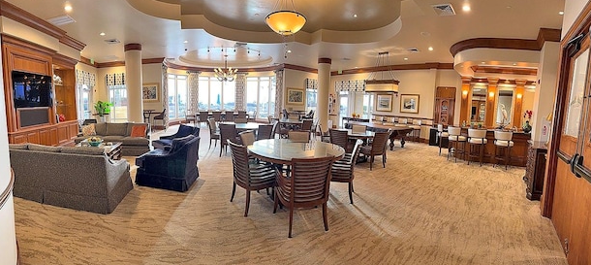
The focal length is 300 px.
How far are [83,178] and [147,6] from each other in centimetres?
378

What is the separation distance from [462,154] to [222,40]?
726cm

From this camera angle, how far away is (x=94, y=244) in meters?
3.06

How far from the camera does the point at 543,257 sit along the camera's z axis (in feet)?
10.2

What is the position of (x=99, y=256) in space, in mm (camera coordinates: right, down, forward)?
(-1857, 1173, 2836)

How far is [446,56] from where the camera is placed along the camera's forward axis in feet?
32.7

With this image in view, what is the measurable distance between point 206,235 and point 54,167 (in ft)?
7.54

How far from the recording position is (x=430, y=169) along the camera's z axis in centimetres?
703

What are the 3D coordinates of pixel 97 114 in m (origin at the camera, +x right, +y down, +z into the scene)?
(-8.41, -0.78, 12.70)

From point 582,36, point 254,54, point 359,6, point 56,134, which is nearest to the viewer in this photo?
point 582,36

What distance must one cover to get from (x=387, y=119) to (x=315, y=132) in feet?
13.5

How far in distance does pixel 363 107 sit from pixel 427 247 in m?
11.6

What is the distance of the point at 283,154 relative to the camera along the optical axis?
391 centimetres

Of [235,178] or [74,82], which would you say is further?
[74,82]

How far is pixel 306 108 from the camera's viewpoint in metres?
15.4

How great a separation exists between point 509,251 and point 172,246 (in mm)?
3530

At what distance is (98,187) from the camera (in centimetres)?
379

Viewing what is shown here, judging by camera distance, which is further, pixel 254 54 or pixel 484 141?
pixel 254 54

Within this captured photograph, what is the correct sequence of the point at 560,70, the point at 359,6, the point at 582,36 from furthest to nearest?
the point at 359,6, the point at 560,70, the point at 582,36

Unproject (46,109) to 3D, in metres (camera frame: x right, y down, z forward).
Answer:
(-5.95, -0.56, 7.16)

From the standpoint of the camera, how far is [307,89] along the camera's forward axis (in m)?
15.2

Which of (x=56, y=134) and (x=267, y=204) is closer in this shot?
(x=267, y=204)

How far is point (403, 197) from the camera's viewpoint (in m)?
4.89
